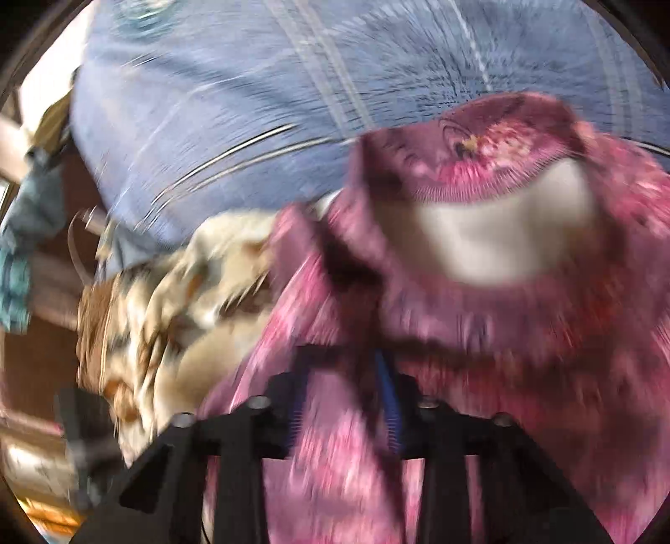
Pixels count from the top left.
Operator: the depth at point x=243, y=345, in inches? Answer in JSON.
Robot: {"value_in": 8.2}
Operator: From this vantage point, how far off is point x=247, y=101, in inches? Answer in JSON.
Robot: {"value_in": 5.3}
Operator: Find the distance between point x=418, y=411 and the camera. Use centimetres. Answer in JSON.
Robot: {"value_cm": 7.4}
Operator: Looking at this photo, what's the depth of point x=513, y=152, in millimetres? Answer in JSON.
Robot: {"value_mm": 76}
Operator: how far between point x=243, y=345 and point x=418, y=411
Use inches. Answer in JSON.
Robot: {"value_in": 6.8}
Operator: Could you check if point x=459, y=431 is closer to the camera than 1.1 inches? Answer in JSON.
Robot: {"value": false}
